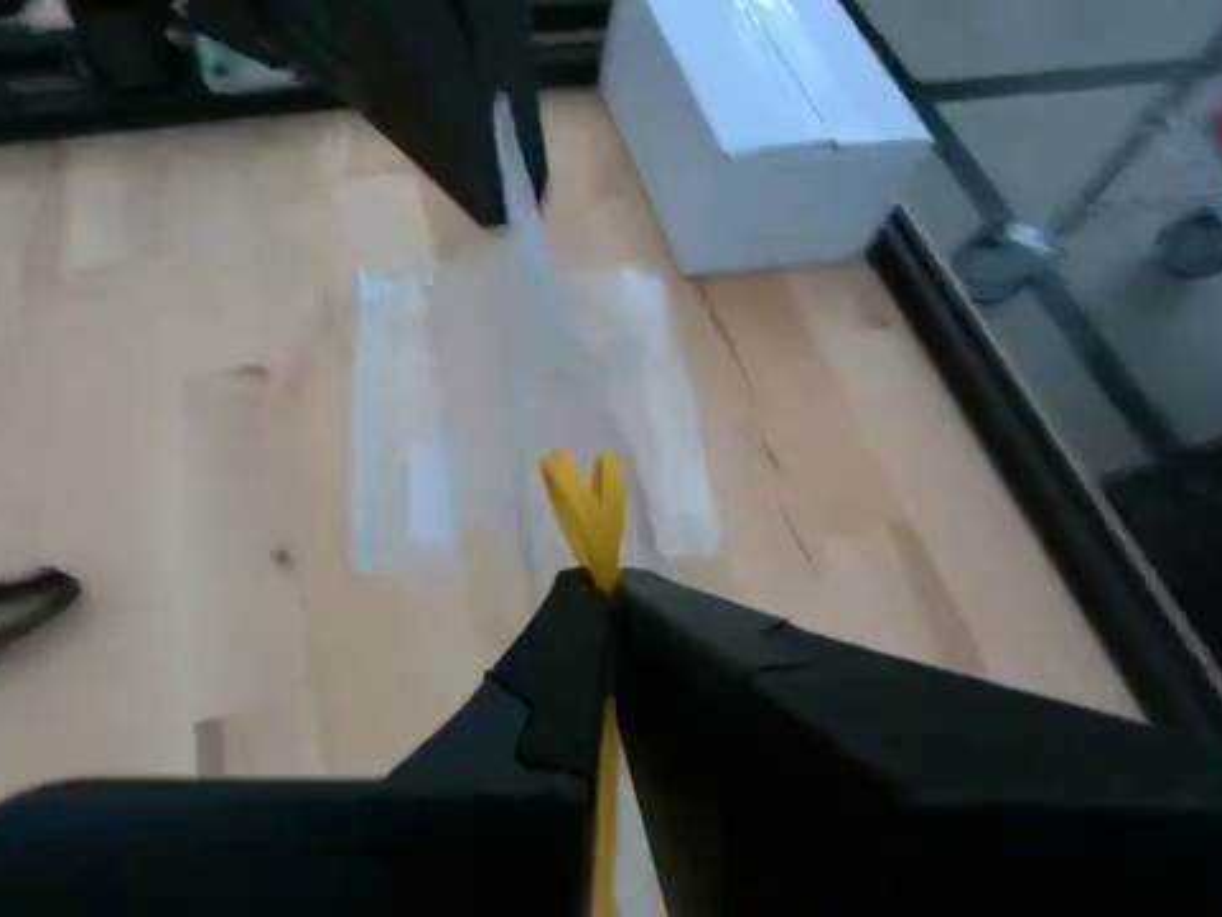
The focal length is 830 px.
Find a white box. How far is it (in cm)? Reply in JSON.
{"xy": [770, 115], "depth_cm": 37.4}
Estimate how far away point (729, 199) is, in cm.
38.6
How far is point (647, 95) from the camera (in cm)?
42.9
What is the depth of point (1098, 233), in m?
1.539
